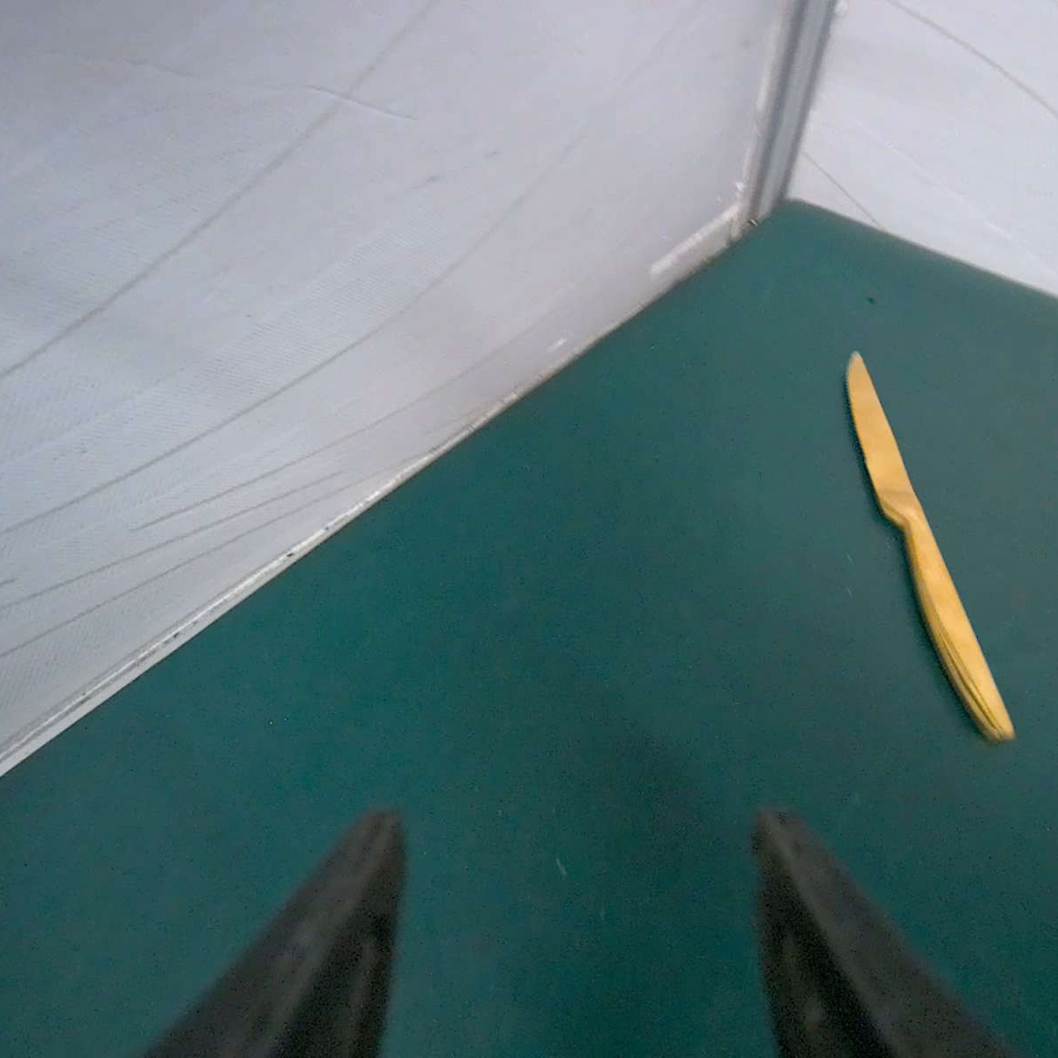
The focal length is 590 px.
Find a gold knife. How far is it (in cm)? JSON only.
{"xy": [937, 597], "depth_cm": 25.2}
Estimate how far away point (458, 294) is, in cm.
32.5
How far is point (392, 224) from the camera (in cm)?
27.6
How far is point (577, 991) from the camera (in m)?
0.17
